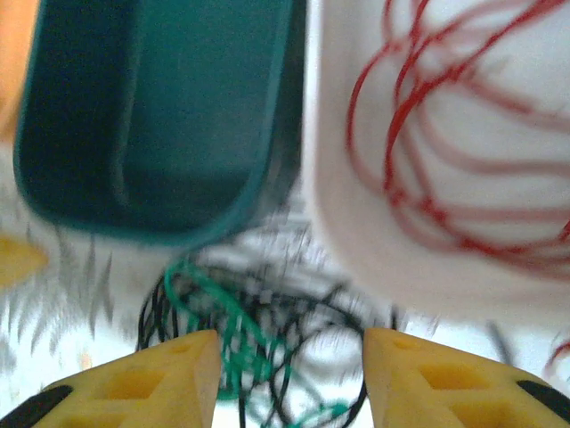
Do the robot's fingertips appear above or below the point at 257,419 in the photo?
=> In the photo, the robot's fingertips are above the point at 257,419.
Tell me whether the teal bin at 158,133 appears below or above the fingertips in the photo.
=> The teal bin at 158,133 appears above the fingertips in the photo.
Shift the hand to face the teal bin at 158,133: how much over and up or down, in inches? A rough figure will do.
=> Jog 4 inches left and 1 inch up.
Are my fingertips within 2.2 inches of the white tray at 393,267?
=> no
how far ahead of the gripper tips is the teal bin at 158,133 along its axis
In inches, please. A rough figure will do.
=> Something like 7 inches.
